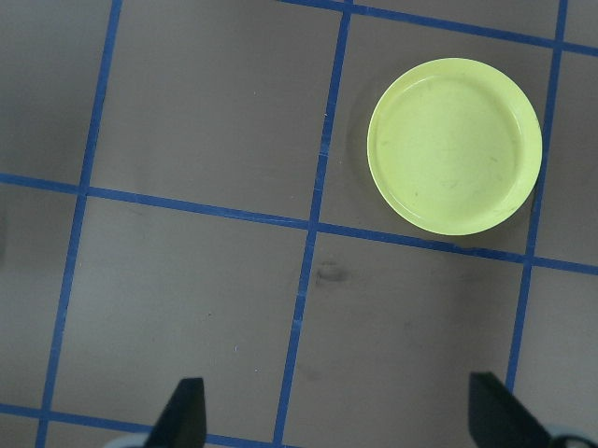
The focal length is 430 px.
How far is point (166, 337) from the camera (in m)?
0.454
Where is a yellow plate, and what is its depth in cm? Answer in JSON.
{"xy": [455, 144], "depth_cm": 46.3}
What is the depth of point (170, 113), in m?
0.456
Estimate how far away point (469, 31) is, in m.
0.468
